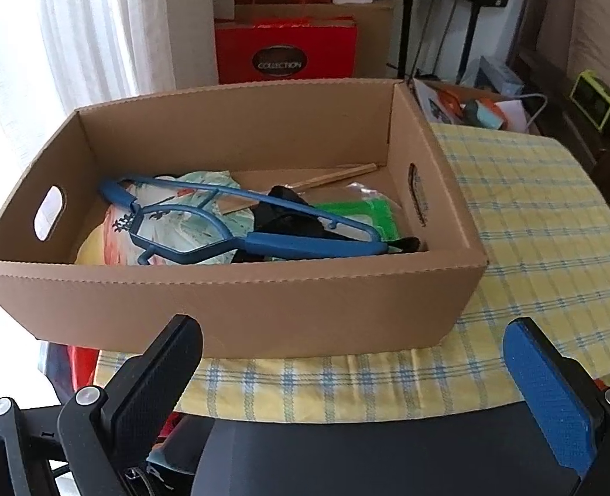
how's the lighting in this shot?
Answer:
bright on the left, dimmer on the right
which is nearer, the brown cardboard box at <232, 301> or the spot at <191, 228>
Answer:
The brown cardboard box
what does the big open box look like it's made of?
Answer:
it looks like it's made of brown cardboard.
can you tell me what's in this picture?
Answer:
an open box holding a blue-framed object and other odds and ends sits on a yellow checked cloth, with dark gripper fingers at the bottom corners and more stuff in the background.
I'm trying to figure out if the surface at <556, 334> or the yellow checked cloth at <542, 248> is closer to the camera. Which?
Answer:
The surface at <556, 334>
